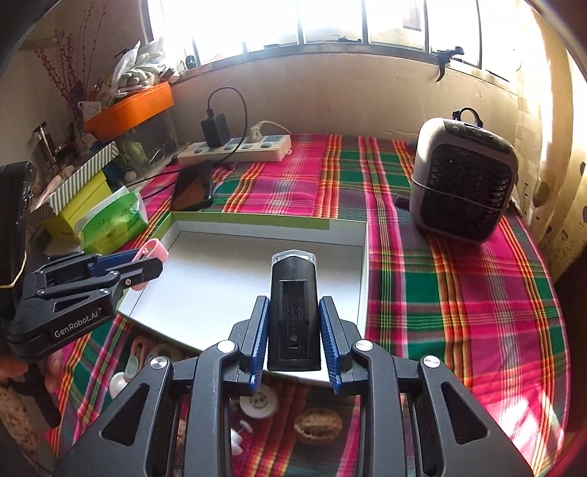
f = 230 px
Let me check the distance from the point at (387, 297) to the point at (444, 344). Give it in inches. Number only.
2.8

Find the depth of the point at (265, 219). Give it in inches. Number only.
9.4

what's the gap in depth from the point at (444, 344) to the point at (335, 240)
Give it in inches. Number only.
3.3

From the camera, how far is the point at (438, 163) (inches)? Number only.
6.8

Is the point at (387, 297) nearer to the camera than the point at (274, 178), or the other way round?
point at (387, 297)

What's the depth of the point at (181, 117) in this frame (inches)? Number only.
20.3

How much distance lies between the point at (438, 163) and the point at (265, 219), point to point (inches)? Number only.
7.4

